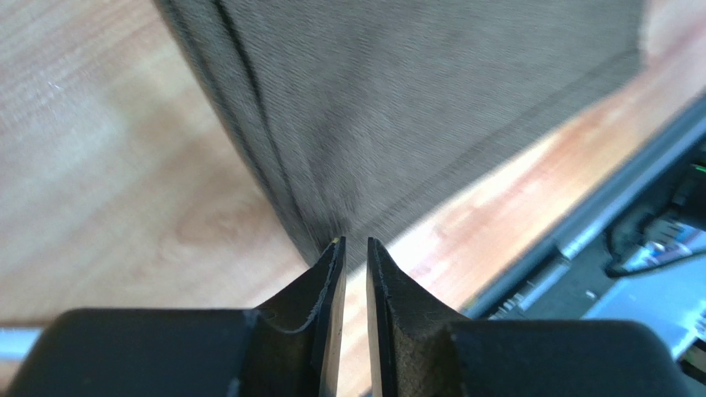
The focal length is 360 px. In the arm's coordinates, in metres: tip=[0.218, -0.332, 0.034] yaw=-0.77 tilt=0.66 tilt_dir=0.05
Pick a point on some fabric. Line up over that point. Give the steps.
Fabric: at (381, 95)
Where the gripper would land: (332, 223)
Offset right in the picture ≈ 0.024 m
Offset up in the picture ≈ 0.057 m
Picture right, in the arm's axes = (cos(yaw), sin(yaw)) = (cos(-0.77), sin(-0.77)) = (0.718, -0.696)
Picture up, in the arm's axes = (-sin(yaw), cos(yaw)) = (0.696, 0.718)
Move = offset right * picture right + offset up * picture up = 0.024 * (0.718, -0.696) + 0.057 * (0.696, 0.718) = (0.057, 0.024) m
Goal = tip + move = (0.218, -0.332) + (0.057, 0.024) = (0.275, -0.308) m
Distance to move = sqrt(0.057^2 + 0.024^2) = 0.062 m
Lined up before moving (within 0.02 m)? 0.062 >= 0.02, so no
